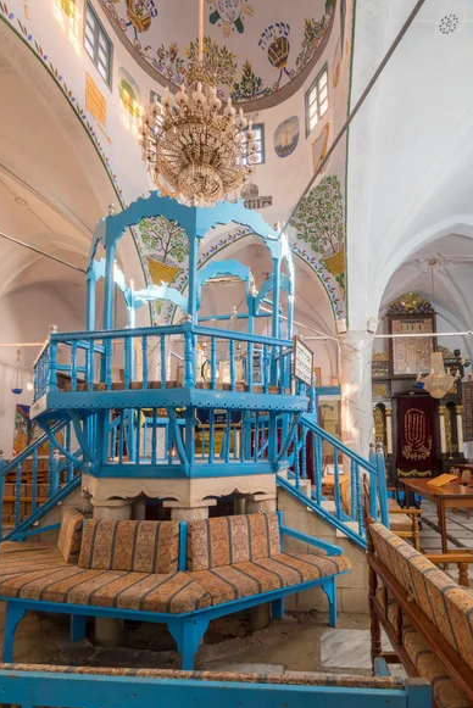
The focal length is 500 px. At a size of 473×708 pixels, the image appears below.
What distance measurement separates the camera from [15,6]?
655 cm

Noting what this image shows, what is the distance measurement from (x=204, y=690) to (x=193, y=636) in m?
2.16

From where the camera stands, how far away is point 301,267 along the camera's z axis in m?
12.2

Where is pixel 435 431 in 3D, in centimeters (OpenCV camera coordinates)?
(607, 237, 1521)

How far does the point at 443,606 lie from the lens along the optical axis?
1.80 metres

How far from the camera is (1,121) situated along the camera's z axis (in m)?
8.50

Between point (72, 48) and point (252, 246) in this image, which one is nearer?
point (72, 48)

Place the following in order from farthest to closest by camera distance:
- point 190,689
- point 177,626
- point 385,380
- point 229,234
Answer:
point 385,380 → point 229,234 → point 177,626 → point 190,689

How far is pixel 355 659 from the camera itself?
3.66 m

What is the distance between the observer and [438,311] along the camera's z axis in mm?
17202

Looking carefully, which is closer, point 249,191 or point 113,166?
point 113,166

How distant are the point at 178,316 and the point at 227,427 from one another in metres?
6.89

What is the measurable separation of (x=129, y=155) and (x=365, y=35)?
15.6 feet

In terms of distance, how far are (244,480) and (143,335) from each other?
5.22 ft

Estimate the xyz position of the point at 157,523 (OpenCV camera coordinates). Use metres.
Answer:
(-0.63, 1.35, 4.00)

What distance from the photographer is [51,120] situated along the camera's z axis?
836 centimetres

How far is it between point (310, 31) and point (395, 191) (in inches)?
160

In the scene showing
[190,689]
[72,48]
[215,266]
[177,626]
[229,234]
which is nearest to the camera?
[190,689]

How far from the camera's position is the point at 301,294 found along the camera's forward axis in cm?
1478

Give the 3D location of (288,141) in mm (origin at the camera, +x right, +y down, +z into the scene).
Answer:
(1228, -5026, 11859)

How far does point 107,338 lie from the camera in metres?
4.06

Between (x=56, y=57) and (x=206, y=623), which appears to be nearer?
(x=206, y=623)

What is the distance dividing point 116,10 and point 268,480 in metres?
9.49
